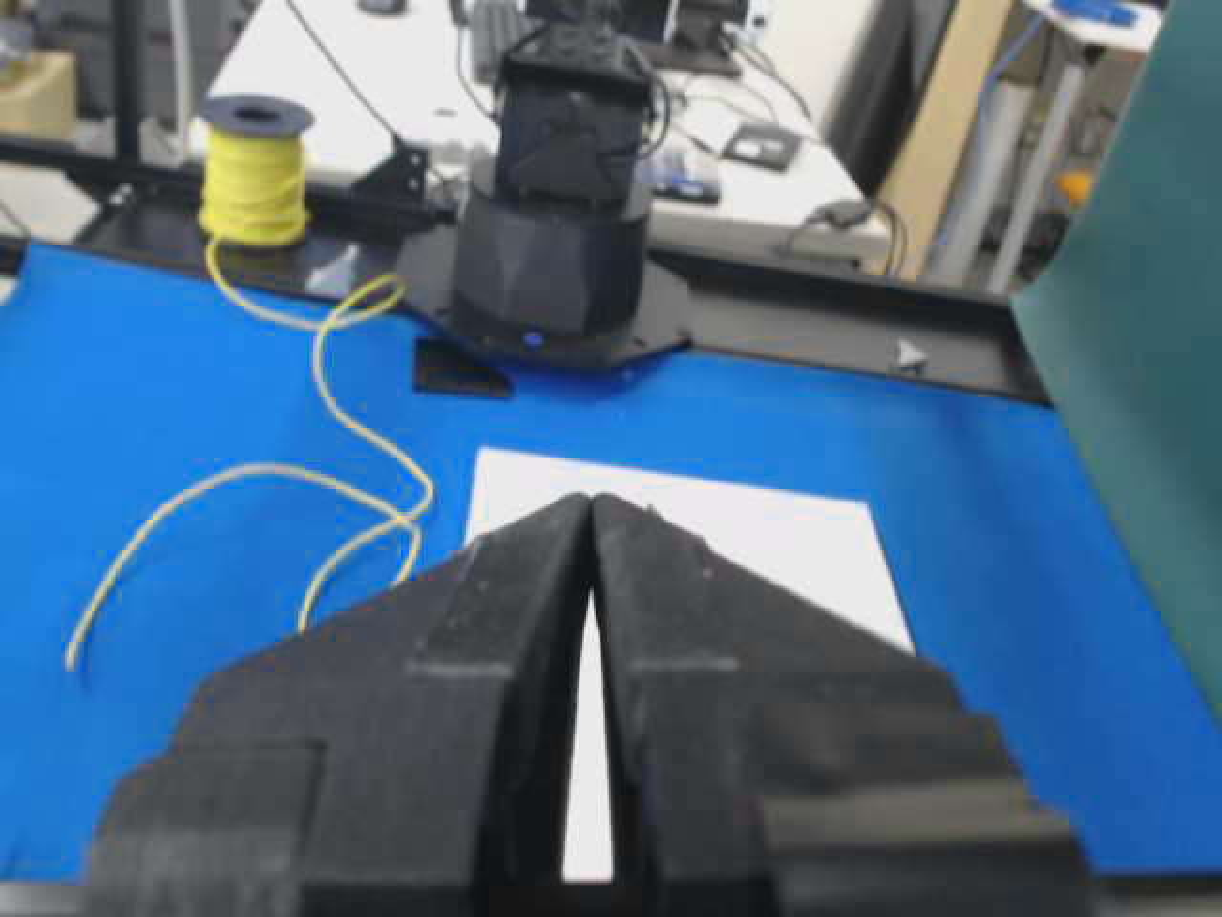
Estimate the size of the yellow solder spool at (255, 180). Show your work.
Actual span: about 10.0 cm
Opposite edges: (255, 94), (255, 249)
Span in the image = 249 - 94 = 155 px
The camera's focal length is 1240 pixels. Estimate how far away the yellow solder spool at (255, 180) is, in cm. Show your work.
Depth = focal length * actual span / span in the image = 1240 * 10.0 / 155 = 80.0 cm
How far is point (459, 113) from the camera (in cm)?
115.0
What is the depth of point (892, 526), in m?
0.63
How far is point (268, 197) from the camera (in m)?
0.78
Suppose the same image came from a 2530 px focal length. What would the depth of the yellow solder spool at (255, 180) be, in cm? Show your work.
Depth = focal length * actual span / span in the image = 2530 * 10.0 / 155 = 163.2 cm
